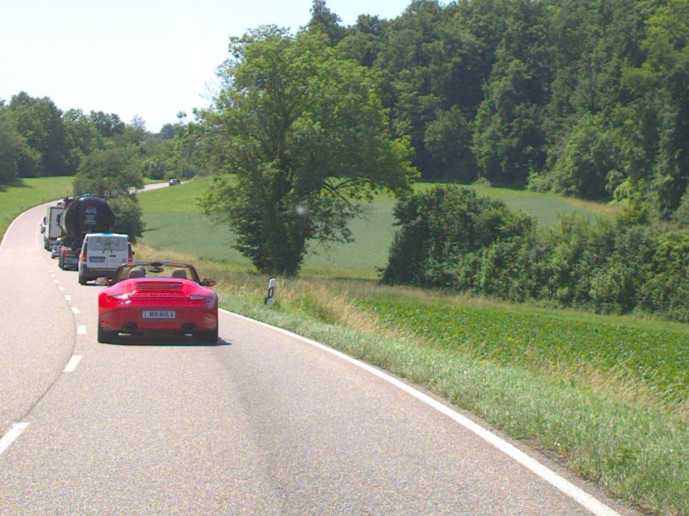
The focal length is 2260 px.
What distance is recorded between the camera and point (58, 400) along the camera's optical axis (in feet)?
72.2

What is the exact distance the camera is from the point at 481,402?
21267mm

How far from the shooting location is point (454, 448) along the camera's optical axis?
17087 millimetres

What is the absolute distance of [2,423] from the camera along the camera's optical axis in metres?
19.1

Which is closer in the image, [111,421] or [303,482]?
[303,482]

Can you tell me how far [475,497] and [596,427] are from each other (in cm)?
342

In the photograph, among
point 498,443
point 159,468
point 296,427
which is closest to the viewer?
point 159,468

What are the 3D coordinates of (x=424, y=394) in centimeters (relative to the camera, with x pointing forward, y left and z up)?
(2327, -82, -140)

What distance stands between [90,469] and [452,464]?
2531 mm

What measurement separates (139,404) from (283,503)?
7984mm

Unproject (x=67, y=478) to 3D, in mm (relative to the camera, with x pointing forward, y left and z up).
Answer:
(14690, 1803, -1421)

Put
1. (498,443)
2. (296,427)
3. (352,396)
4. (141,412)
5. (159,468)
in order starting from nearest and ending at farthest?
(159,468), (498,443), (296,427), (141,412), (352,396)

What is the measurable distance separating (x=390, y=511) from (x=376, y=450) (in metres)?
3.87

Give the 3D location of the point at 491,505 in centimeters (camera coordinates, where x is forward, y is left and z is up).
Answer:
(1332, -86, -145)

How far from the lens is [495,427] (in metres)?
19.0

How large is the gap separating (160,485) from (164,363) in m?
14.7

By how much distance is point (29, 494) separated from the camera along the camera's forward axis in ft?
44.9

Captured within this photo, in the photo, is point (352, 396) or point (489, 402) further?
point (352, 396)

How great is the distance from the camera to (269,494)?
13781mm

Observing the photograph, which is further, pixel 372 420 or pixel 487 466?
pixel 372 420

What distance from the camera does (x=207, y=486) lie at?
14252mm

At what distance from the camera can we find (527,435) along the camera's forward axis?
59.3 feet

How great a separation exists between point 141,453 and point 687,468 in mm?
4186
